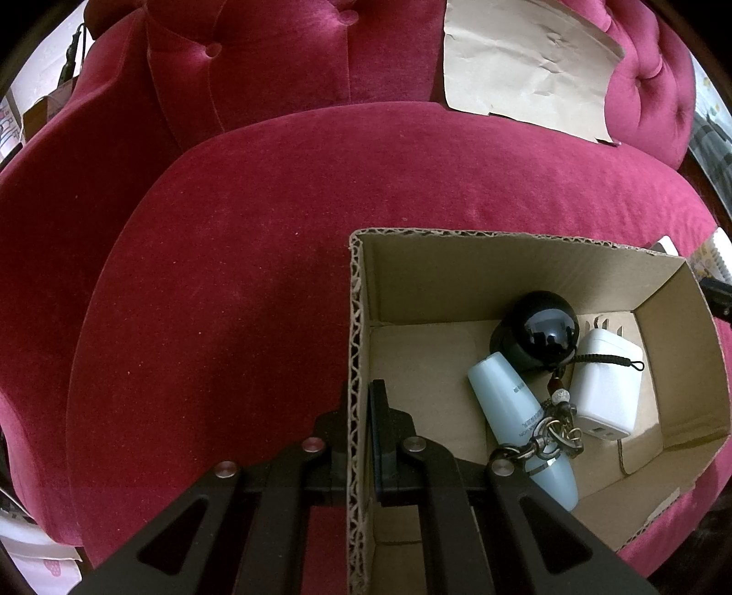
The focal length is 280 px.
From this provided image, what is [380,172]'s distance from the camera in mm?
207

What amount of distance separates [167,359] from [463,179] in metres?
0.251

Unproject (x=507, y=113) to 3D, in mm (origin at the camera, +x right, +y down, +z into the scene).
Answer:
(183, -253, 251)

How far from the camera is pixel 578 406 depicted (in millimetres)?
101

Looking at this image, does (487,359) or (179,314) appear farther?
(179,314)

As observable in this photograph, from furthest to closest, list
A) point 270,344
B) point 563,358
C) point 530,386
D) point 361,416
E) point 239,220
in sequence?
1. point 239,220
2. point 270,344
3. point 530,386
4. point 563,358
5. point 361,416

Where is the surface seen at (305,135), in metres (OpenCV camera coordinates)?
(-0.058, -0.191, 0.252)

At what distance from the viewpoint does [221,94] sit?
0.860ft

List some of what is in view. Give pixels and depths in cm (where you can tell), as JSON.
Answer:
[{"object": "metal keychain", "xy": [549, 434], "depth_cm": 8.8}, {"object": "large white charger", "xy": [603, 384]}, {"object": "cardboard box", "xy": [517, 270], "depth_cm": 10.6}, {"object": "pale blue bottle", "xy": [512, 412], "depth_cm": 10.1}, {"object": "crimson velvet armchair", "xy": [238, 256], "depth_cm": 17.9}]

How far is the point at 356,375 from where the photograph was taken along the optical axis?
7.8cm

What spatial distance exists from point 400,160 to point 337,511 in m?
0.250

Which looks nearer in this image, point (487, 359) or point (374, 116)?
point (487, 359)

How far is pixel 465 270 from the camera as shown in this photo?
0.107m

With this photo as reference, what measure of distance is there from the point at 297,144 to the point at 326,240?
0.146 m

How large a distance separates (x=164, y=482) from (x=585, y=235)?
341 mm

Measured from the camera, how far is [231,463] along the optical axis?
6.6 cm

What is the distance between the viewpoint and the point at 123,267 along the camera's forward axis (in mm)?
193

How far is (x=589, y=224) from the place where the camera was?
173 mm
